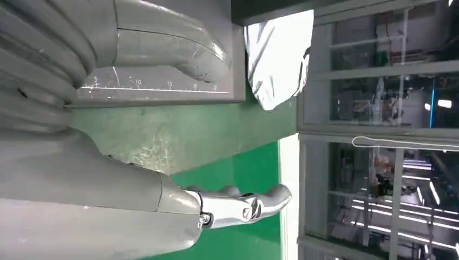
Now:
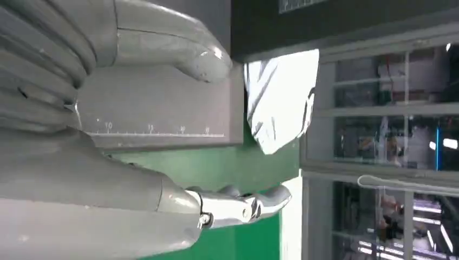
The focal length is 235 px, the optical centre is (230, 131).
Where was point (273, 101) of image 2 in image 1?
[271, 61]
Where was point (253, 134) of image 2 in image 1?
[254, 92]
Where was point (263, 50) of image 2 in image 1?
[261, 13]
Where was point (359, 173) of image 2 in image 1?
[354, 134]
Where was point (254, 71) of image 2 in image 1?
[253, 32]
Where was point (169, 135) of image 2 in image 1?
[182, 92]
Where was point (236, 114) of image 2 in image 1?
[239, 73]
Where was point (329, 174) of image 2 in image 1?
[325, 136]
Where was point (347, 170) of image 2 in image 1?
[343, 132]
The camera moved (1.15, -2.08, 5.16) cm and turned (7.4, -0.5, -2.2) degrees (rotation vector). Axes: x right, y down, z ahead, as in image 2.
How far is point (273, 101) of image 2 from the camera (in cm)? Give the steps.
Same point in image 1: (271, 61)
Lens distortion: small
Corrected for the turn = (271, 61) rotated by (-7.4, 0.5, 2.2) degrees = (274, 95)
Shift in y = 95 − 101 = -6 px, too small to triangulate
Estimated depth ≈ 45.2 cm
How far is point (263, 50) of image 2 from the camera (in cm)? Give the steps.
Same point in image 1: (261, 13)
Lens distortion: small
Corrected for the turn = (261, 13) rotated by (-7.4, 0.5, 2.2) degrees = (265, 50)
Shift in x = 265 − 263 = 2 px, too small to triangulate
Estimated depth ≈ 35.5 cm
